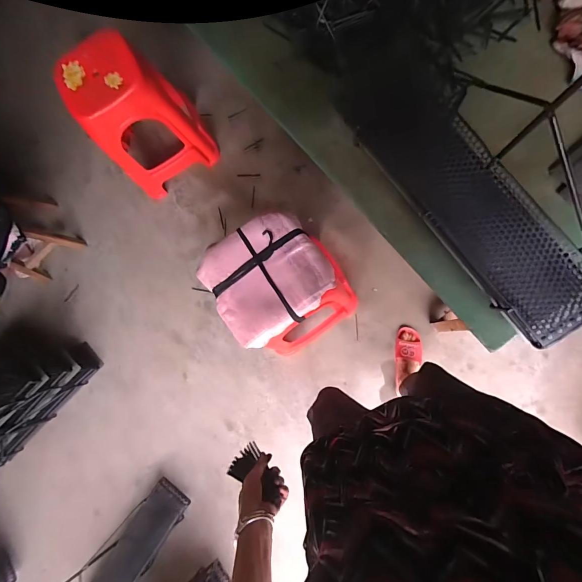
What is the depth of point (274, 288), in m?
0.90
